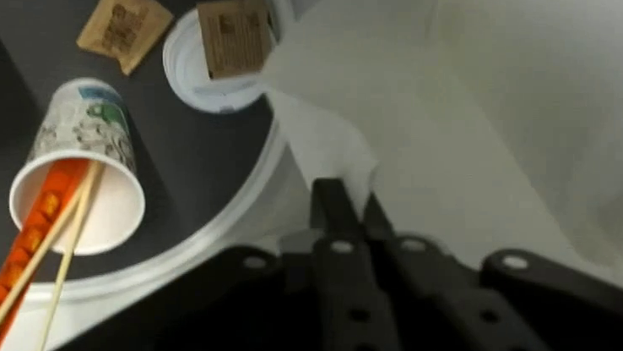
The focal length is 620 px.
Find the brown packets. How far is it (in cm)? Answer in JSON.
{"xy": [125, 24], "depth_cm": 45.8}
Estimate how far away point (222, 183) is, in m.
0.568
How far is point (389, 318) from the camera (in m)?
0.097
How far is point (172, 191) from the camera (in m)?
0.568
